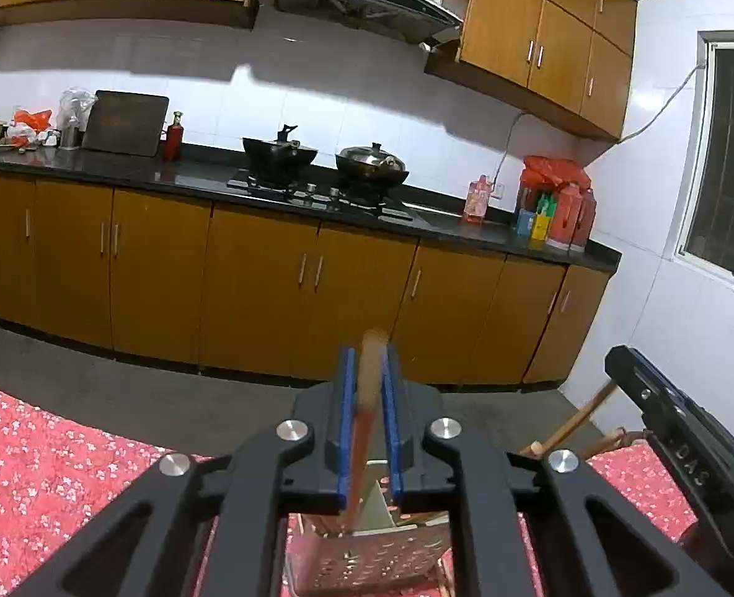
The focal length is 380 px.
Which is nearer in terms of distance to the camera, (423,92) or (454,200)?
(423,92)

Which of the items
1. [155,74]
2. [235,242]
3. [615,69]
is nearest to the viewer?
[235,242]

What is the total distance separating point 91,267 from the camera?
117.1 cm

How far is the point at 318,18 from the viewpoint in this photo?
146.8cm

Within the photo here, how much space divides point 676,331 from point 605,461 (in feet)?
4.335

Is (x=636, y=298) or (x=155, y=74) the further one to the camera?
(x=636, y=298)

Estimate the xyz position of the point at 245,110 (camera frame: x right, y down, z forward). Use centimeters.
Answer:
(-58.4, -88.7, 159.4)

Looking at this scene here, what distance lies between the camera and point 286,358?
1518 mm

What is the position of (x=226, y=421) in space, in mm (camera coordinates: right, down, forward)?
(-514, 463, 1294)

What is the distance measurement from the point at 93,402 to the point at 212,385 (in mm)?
512

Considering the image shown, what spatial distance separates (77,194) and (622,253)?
254.1 centimetres

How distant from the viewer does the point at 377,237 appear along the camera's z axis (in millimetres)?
1393

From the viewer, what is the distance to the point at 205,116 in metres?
1.557

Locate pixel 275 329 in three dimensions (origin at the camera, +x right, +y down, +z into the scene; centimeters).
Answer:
(-35.5, 12.5, 145.5)

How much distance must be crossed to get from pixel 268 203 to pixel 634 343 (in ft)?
6.040

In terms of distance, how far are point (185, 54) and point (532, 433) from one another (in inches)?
97.40

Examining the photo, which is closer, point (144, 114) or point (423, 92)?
point (144, 114)

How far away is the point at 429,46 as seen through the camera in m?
1.630

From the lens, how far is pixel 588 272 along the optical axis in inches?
67.85

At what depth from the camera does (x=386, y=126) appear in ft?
5.841

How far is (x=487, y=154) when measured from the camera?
1957mm

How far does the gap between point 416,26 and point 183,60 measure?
1.124m

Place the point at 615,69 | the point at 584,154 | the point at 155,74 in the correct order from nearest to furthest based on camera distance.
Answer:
the point at 155,74
the point at 615,69
the point at 584,154
